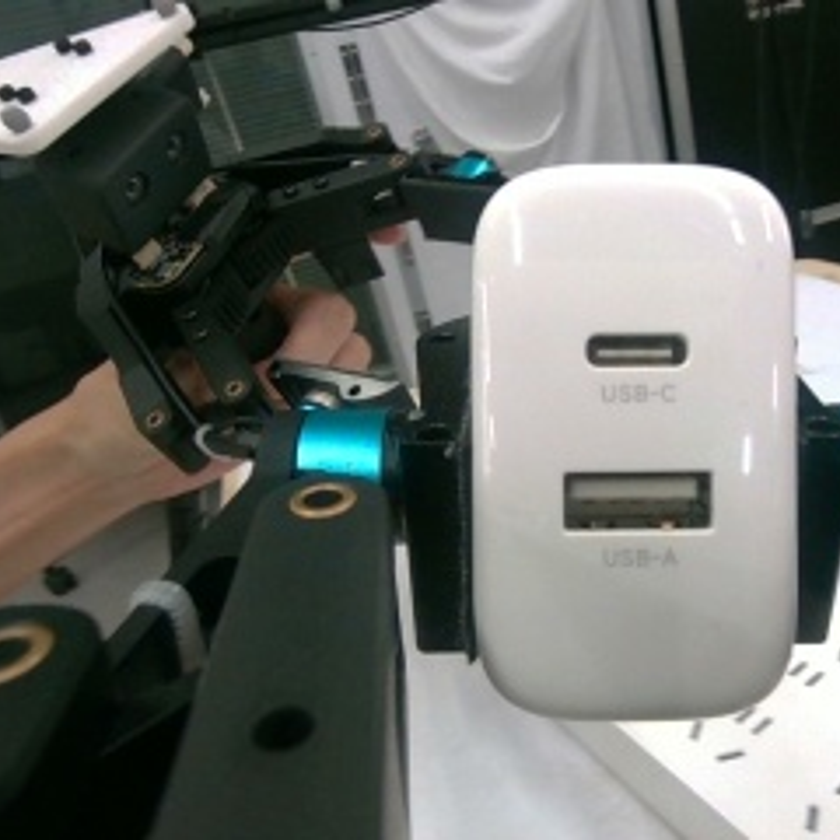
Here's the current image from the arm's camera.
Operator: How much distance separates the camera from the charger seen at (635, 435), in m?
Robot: ~0.077 metres
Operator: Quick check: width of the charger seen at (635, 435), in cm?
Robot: ~3.3 centimetres
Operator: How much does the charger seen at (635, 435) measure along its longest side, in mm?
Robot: ~57 millimetres
